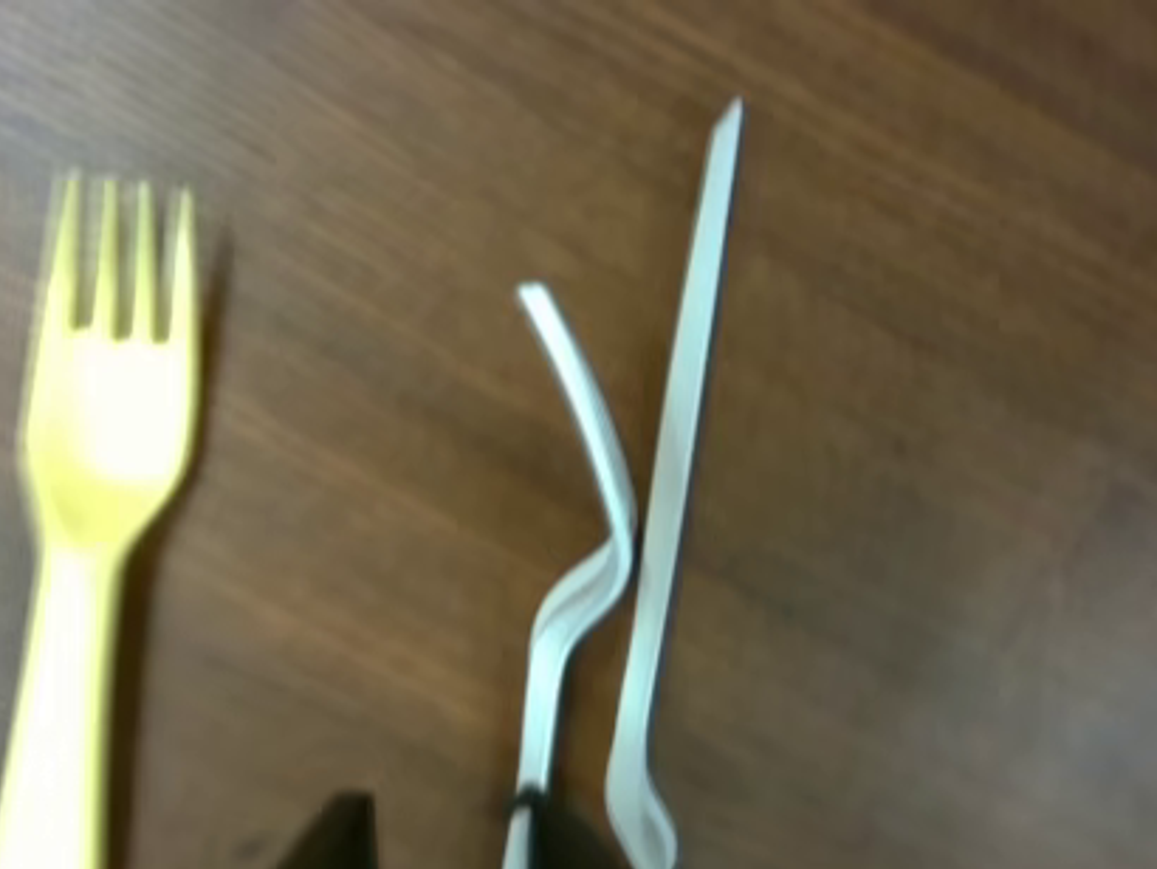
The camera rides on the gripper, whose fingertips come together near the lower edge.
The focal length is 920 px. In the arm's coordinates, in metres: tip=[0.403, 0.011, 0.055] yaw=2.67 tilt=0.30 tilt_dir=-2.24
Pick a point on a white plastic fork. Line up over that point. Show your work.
White plastic fork: at (585, 593)
Spot straight below the gripper: (430, 640)
Gap right in the picture: about 0.027 m
Gap up in the picture: about 0.008 m
Picture right, in the arm's axes = (cos(yaw), sin(yaw)) = (cos(2.67), sin(2.67)) = (-0.891, 0.454)
Picture up, in the arm's axes = (-sin(yaw), cos(yaw)) = (-0.454, -0.891)
Move = gap right * picture right + gap up * picture up = 0.027 * (-0.891, 0.454) + 0.008 * (-0.454, -0.891) = (-0.028, 0.005) m
New position = tip + move = (0.403, 0.011) + (-0.028, 0.005) = (0.375, 0.016) m
Distance to move = sqrt((-0.028)^2 + 0.005^2) = 0.028 m
Already lined up (within 0.02 m)? 0.028 >= 0.02, so no
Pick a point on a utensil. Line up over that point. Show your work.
Utensil: at (641, 822)
Spot straight below the gripper: (430, 640)
Gap right in the picture: about 0.040 m
Gap up in the picture: about -0.036 m
Picture right, in the arm's axes = (cos(yaw), sin(yaw)) = (cos(2.67), sin(2.67)) = (-0.891, 0.454)
Picture up, in the arm's axes = (-sin(yaw), cos(yaw)) = (-0.454, -0.891)
Move = gap right * picture right + gap up * picture up = 0.040 * (-0.891, 0.454) + (-0.036) * (-0.454, -0.891) = (-0.019, 0.050) m
New position = tip + move = (0.403, 0.011) + (-0.019, 0.050) = (0.384, 0.061) m
Distance to move = sqrt((-0.019)^2 + 0.050^2) = 0.053 m
Already lined up (within 0.02 m)? 0.053 >= 0.02, so no
